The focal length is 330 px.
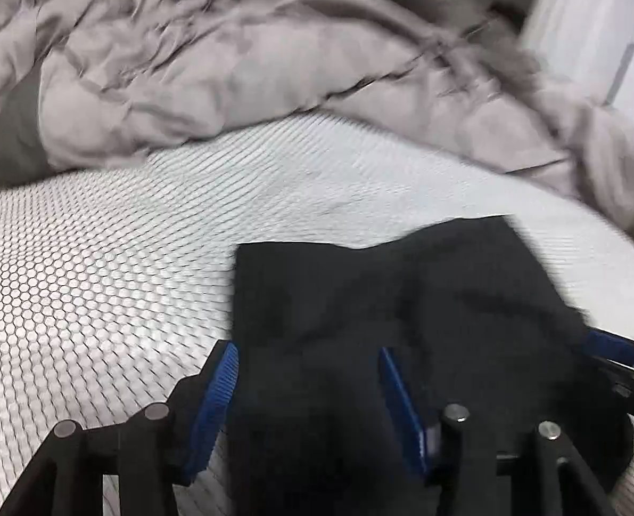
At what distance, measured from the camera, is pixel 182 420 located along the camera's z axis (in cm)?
7.0

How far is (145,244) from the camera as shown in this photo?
0.25 m

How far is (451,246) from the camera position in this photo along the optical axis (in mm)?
264

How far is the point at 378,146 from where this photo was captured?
448 millimetres

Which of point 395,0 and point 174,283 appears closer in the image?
point 174,283

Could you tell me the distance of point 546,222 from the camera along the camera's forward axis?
426mm

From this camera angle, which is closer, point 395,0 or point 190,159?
point 190,159

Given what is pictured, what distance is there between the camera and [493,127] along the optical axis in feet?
1.56

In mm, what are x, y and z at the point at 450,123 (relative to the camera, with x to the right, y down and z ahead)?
(217, -219, 473)

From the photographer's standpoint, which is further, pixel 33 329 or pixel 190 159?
pixel 190 159

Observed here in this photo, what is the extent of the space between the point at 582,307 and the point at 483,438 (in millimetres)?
383

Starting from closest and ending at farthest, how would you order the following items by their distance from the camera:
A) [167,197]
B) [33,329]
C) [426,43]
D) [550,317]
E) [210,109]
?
[33,329] < [550,317] < [167,197] < [210,109] < [426,43]

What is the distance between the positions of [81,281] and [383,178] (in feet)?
1.12

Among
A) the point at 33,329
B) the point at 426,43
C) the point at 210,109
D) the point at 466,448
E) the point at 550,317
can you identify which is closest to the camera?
the point at 466,448

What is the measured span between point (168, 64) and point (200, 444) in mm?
480

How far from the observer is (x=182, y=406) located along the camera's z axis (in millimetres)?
75

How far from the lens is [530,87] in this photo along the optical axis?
0.48 meters

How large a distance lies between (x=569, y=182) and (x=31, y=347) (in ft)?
2.69

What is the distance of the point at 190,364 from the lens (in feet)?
0.62

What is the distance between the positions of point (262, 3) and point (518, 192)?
1.825 feet

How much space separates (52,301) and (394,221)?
12.84 inches

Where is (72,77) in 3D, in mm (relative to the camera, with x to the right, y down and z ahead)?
(-320, -244, 296)

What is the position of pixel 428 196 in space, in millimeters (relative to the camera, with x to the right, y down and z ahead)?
(138, -76, 388)
